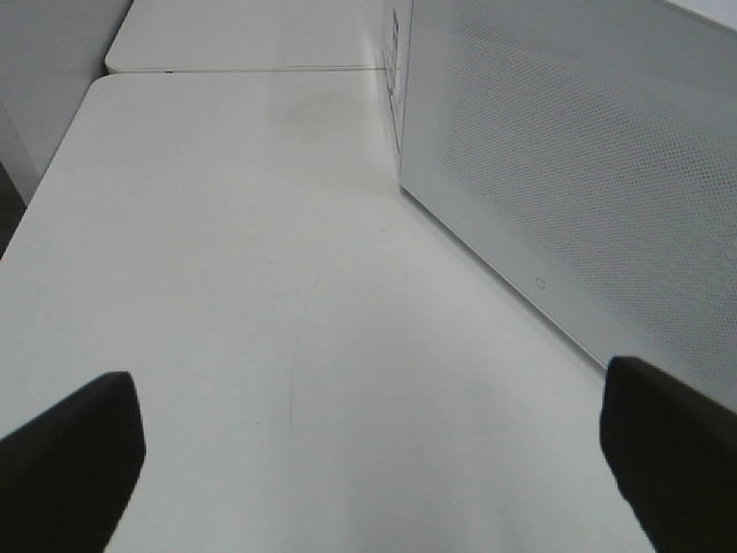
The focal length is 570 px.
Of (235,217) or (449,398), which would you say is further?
(235,217)

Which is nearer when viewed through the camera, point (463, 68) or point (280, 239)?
point (463, 68)

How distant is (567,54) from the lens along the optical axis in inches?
13.10

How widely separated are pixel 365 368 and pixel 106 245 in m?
0.259

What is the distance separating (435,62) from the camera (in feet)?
1.419

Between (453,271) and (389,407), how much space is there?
0.140m

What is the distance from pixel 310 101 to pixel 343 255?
0.246 metres

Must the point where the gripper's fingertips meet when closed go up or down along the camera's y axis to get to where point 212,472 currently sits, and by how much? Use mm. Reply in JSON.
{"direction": "down", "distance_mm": 109}

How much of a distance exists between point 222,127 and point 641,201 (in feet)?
1.462

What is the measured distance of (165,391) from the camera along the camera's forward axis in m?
0.404

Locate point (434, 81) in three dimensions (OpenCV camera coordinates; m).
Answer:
(0.053, -0.132, 0.441)

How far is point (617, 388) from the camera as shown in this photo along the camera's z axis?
0.114 meters

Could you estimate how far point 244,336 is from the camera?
0.436m

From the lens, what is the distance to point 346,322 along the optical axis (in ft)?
1.465

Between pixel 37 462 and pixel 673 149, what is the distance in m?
0.313

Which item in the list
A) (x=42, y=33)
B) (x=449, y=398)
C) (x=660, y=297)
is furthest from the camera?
(x=42, y=33)

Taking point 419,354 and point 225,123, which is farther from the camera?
point 225,123

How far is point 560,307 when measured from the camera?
42.7cm

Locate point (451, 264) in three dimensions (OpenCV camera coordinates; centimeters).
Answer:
(7.4, 1.1, 49.1)

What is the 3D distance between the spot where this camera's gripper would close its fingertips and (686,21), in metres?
0.257

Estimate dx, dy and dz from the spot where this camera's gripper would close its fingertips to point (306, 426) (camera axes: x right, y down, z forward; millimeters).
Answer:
(-40, 87, 266)

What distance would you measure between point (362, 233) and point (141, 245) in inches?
7.68

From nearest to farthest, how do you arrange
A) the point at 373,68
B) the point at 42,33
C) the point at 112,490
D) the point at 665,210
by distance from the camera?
1. the point at 112,490
2. the point at 665,210
3. the point at 42,33
4. the point at 373,68

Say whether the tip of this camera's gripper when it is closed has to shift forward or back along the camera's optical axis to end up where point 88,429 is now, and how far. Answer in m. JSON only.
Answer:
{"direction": "back", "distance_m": 0.021}

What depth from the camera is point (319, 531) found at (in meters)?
0.341

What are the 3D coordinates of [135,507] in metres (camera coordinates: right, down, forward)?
(-0.141, 0.156, 0.350)

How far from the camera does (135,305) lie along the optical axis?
456mm
